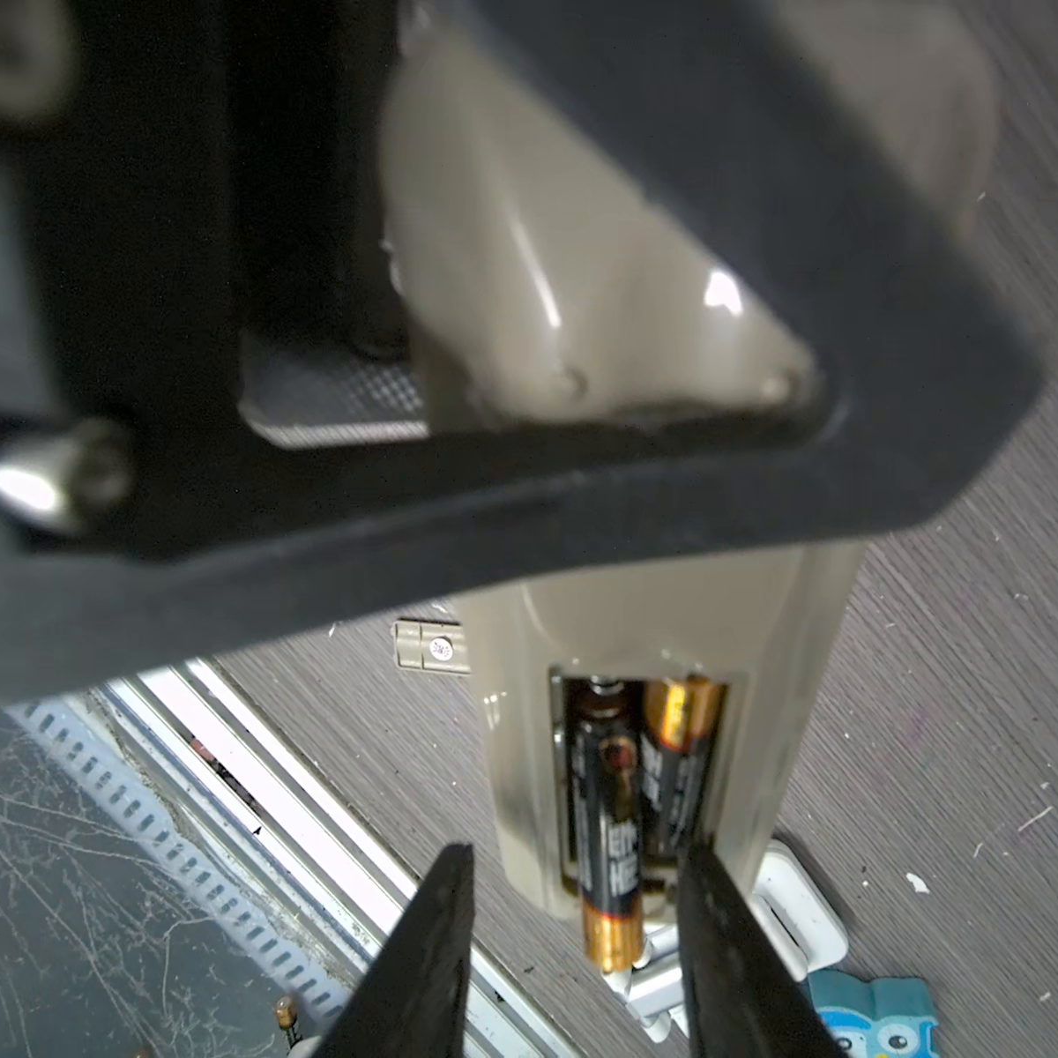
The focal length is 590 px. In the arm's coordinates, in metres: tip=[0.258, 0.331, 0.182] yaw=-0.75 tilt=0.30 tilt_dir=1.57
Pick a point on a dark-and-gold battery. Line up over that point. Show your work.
Dark-and-gold battery: at (609, 806)
Spot straight below the gripper: (572, 874)
Offset right in the image: about 0.006 m
Offset up in the image: about 0.016 m
Image right, in the arm's axes = (cos(yaw), sin(yaw)) = (cos(-0.75), sin(-0.75)) = (0.732, -0.682)
Image up, in the arm's axes = (-sin(yaw), cos(yaw)) = (0.682, 0.732)
Move = offset right * image right + offset up * image up = 0.006 * (0.732, -0.682) + 0.016 * (0.682, 0.732) = (0.015, 0.008) m
Goal = tip + move = (0.258, 0.331) + (0.015, 0.008) = (0.273, 0.339) m
Length of the move = sqrt(0.015^2 + 0.008^2) = 0.017 m
Lined up before the move (within 0.02 m)? 0.017 < 0.02, so yes
